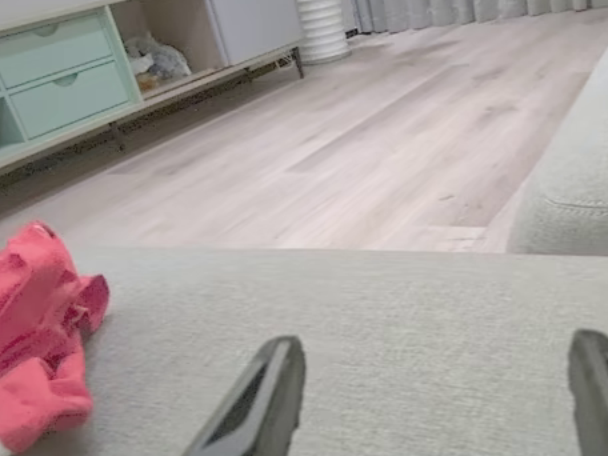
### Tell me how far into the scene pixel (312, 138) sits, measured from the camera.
2165 millimetres

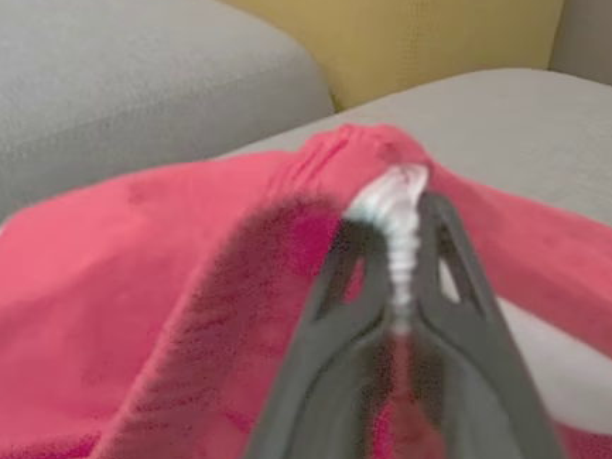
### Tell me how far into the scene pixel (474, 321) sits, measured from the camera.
80 millimetres

